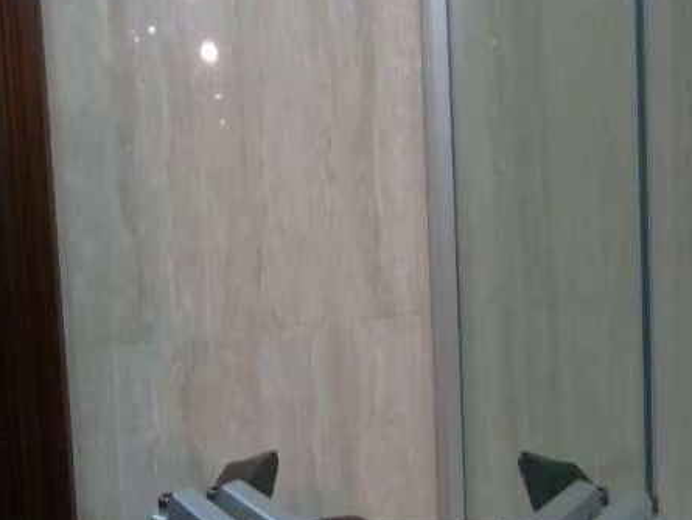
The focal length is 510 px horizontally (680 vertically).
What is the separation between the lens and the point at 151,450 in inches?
26.50

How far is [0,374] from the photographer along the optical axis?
2.417 ft

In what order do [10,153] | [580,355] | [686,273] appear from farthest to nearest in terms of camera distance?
[10,153] > [580,355] > [686,273]

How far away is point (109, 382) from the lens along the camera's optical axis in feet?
2.192

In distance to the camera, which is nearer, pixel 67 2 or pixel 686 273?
pixel 686 273

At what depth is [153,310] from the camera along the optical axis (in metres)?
0.679

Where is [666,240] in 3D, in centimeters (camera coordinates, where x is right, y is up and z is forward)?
(24.2, 1.1, 37.0)

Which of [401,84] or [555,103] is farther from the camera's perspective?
[401,84]

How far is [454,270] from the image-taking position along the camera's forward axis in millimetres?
707

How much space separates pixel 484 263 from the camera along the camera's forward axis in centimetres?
70.0

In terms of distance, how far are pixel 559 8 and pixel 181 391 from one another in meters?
0.565

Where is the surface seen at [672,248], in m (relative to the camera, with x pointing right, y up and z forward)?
(0.245, 0.007, 0.367)

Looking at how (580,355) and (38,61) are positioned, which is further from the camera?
(38,61)

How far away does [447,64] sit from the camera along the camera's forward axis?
720 millimetres

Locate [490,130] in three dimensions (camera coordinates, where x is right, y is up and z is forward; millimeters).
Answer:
(198, 132, 692)

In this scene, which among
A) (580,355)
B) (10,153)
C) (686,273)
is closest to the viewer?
(686,273)

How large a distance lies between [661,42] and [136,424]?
657 millimetres

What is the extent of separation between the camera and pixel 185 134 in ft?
2.273

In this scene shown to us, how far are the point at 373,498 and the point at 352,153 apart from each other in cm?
37.3

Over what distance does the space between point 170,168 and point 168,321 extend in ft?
0.496

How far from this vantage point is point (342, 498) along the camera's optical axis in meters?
0.712

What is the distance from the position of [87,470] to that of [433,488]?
18.51 inches

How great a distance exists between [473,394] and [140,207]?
489 mm
